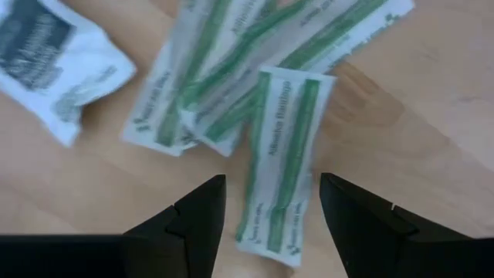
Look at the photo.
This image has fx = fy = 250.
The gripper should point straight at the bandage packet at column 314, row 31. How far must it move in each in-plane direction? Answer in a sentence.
The move is 1.3 cm to the right and 6.1 cm up.
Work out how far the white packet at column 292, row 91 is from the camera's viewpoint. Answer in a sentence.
I'd estimate 9.5 cm.
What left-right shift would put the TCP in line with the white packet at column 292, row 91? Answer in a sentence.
My estimate is 0.7 cm to the right.
